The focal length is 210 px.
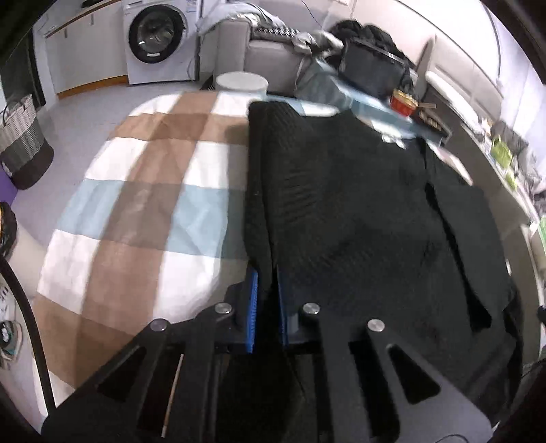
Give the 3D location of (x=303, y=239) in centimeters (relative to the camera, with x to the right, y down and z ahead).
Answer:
(2.3, 1.7, 14.0)

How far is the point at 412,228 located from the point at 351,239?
3.30 inches

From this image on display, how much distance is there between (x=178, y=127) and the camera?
0.207m

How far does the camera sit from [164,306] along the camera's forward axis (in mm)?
105

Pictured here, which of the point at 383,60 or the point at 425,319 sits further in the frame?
the point at 383,60

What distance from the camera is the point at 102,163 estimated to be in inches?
6.28

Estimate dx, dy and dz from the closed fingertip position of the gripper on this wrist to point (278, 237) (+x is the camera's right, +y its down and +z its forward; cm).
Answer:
(0.6, -2.1, 0.0)

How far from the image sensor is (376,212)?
17.7 centimetres

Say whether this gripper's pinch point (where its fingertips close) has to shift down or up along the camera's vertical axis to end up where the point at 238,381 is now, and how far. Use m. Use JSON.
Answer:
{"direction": "down", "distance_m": 0.052}

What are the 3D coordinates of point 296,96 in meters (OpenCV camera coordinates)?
(0.193, -0.815, 1.291)

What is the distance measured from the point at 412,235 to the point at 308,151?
0.130 meters

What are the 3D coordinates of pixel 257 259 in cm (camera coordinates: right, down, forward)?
(-0.6, 2.5, 11.6)

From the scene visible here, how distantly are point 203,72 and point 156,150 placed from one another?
1.659 metres

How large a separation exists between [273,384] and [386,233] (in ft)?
0.479

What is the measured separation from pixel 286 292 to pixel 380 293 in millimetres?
86

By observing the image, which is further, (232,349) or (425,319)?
(425,319)

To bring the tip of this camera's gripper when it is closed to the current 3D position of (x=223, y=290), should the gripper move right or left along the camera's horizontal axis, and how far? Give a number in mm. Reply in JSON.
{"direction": "left", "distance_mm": 27}

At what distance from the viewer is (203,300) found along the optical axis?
0.371 feet

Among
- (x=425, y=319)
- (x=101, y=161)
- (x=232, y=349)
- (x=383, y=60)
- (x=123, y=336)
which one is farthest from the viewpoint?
(x=383, y=60)

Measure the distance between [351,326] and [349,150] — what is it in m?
0.203

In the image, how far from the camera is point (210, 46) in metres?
1.135

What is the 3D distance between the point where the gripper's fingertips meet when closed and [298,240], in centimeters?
2.7

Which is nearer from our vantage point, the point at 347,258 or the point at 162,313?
the point at 162,313

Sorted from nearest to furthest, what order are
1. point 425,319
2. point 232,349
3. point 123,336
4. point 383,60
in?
1. point 232,349
2. point 123,336
3. point 425,319
4. point 383,60

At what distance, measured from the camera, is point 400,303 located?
12.6 centimetres

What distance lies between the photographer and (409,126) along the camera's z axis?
0.722m

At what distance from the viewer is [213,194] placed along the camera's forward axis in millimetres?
161
